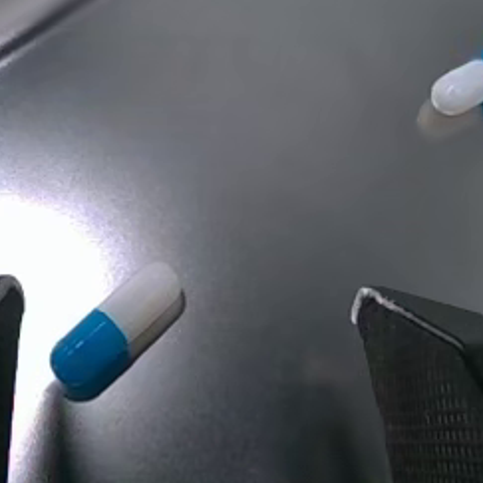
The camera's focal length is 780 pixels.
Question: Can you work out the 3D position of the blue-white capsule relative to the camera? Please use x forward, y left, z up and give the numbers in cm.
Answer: [11.6, 0.6, -1.6]

